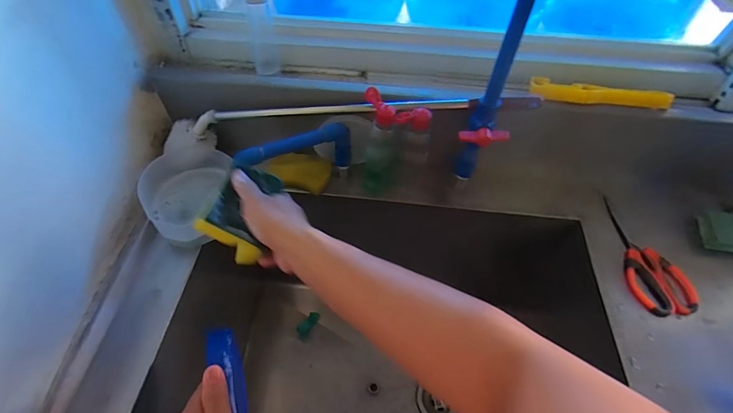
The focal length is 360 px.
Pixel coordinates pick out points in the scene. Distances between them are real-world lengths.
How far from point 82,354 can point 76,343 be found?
0.64 inches

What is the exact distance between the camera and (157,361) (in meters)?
0.459

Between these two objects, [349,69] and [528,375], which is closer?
[528,375]

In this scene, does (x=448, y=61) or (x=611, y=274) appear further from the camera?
(x=448, y=61)

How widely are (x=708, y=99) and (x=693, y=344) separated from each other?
0.377 metres

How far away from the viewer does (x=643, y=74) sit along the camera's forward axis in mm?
622

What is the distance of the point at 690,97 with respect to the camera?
60.7 cm

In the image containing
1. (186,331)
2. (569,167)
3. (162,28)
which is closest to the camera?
(186,331)

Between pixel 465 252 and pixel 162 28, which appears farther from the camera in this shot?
pixel 465 252

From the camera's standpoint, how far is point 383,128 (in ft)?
1.783

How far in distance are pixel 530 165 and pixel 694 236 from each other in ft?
0.921

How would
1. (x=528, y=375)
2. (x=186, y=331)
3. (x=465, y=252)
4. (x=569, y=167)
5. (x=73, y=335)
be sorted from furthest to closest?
1. (x=465, y=252)
2. (x=569, y=167)
3. (x=186, y=331)
4. (x=73, y=335)
5. (x=528, y=375)

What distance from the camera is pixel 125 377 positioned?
0.437 m

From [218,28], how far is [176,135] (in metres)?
0.193

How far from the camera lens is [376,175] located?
2.000ft

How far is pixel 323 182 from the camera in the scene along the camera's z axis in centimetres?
60.8

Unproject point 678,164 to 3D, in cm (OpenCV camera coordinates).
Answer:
(53.6, -7.3, 64.4)

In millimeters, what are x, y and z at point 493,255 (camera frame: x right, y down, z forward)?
(265, 103, 769)

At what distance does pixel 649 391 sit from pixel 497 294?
32.3cm

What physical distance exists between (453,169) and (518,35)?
22.9 cm

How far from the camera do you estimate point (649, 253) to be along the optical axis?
0.565m

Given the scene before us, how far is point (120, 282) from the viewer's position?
0.499m

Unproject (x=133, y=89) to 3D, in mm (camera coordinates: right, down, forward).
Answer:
(-362, -181, 552)
